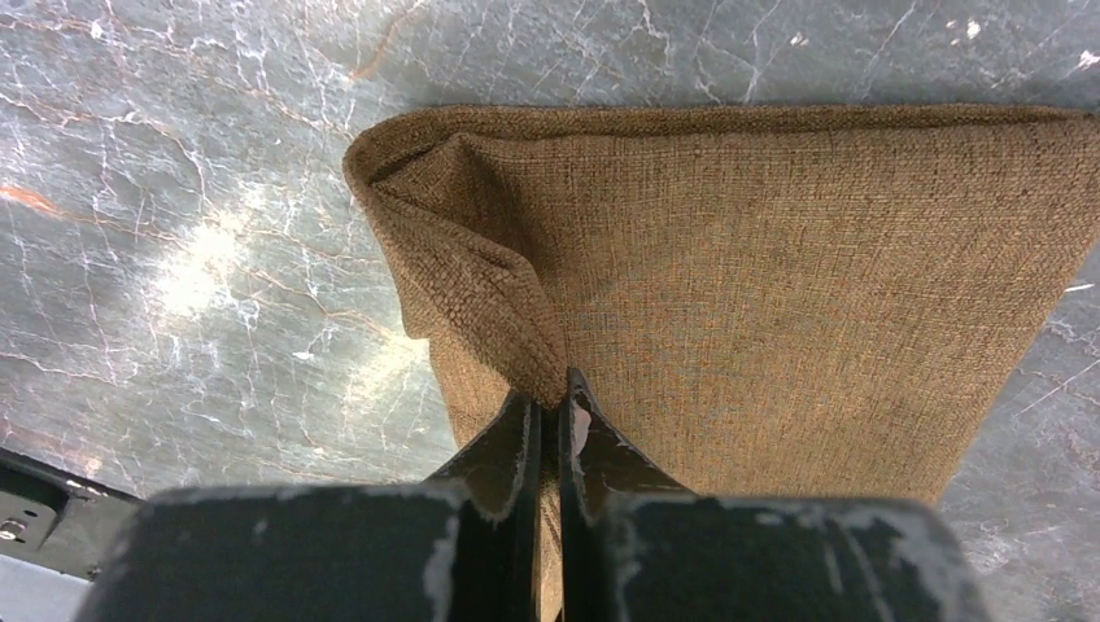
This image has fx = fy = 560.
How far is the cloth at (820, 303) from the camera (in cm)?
15.7
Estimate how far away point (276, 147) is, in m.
0.144
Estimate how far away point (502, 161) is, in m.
0.137
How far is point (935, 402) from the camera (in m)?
0.181
